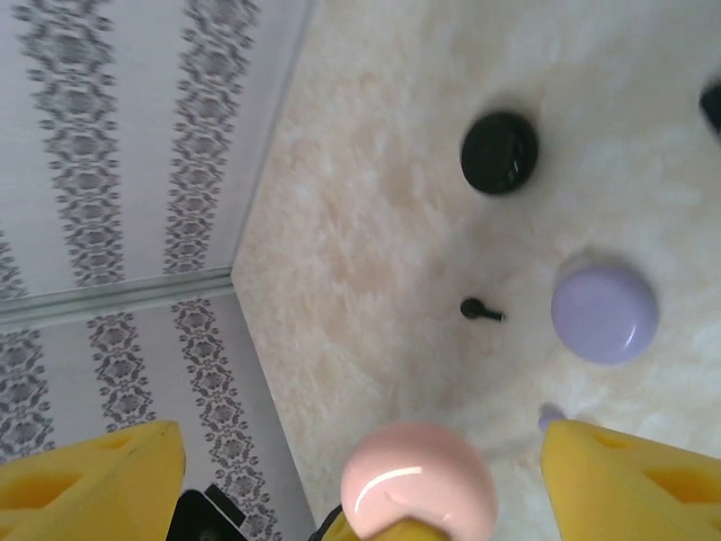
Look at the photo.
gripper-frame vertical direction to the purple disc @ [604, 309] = down
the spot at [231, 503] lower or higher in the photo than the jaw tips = lower
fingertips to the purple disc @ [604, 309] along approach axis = 11 cm
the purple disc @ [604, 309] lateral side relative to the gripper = right
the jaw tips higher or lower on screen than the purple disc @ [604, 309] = lower
